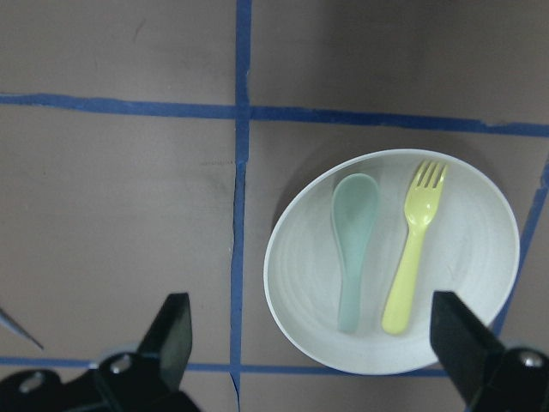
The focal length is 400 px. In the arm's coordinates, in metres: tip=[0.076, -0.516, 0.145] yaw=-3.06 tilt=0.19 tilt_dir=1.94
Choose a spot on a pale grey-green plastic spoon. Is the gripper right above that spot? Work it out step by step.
Pale grey-green plastic spoon: at (355, 201)
Where the gripper would land: (289, 178)
Offset right in the picture ≈ 0.051 m
Offset up in the picture ≈ -0.021 m
Picture right, in the arm's axes = (cos(yaw), sin(yaw)) = (cos(-3.06), sin(-3.06)) = (-0.997, -0.082)
Picture up, in the arm's axes = (-sin(yaw), cos(yaw)) = (0.082, -0.997)
Move = offset right × picture right + offset up × picture up = 0.051 × (-0.997, -0.082) + (-0.021) × (0.082, -0.997) = (-0.053, 0.017) m
New position = tip + move = (0.076, -0.516) + (-0.053, 0.017) = (0.023, -0.499) m
Distance to move = √((-0.053)² + 0.017²) = 0.056 m
Lined up (within 0.02 m)? 0.056 ≥ 0.02, so no
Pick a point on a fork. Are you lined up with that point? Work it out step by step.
Fork: at (425, 188)
Where the gripper would land: (289, 178)
Offset right in the picture ≈ 0.101 m
Offset up in the picture ≈ -0.007 m
Picture right, in the arm's axes = (cos(yaw), sin(yaw)) = (cos(-3.06), sin(-3.06)) = (-0.997, -0.082)
Picture up, in the arm's axes = (-sin(yaw), cos(yaw)) = (0.082, -0.997)
Move = offset right × picture right + offset up × picture up = 0.101 × (-0.997, -0.082) + (-0.007) × (0.082, -0.997) = (-0.101, -0.001) m
New position = tip + move = (0.076, -0.516) + (-0.101, -0.001) = (-0.025, -0.517) m
Distance to move = √((-0.101)² + (-0.001)²) = 0.101 m
Lined up (within 0.02 m)? 0.101 ≥ 0.02, so no
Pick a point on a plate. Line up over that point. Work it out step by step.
Plate: at (469, 257)
Where the gripper would land: (289, 178)
Offset right in the picture ≈ 0.149 m
Offset up in the picture ≈ -0.072 m
Picture right, in the arm's axes = (cos(yaw), sin(yaw)) = (cos(-3.06), sin(-3.06)) = (-0.997, -0.082)
Picture up, in the arm's axes = (-sin(yaw), cos(yaw)) = (0.082, -0.997)
Move = offset right × picture right + offset up × picture up = 0.149 × (-0.997, -0.082) + (-0.072) × (0.082, -0.997) = (-0.154, 0.060) m
New position = tip + move = (0.076, -0.516) + (-0.154, 0.060) = (-0.078, -0.456) m
Distance to move = √((-0.154)² + 0.060²) = 0.165 m
Lined up before the move (within 0.02 m)? 0.165 ≥ 0.02, so no
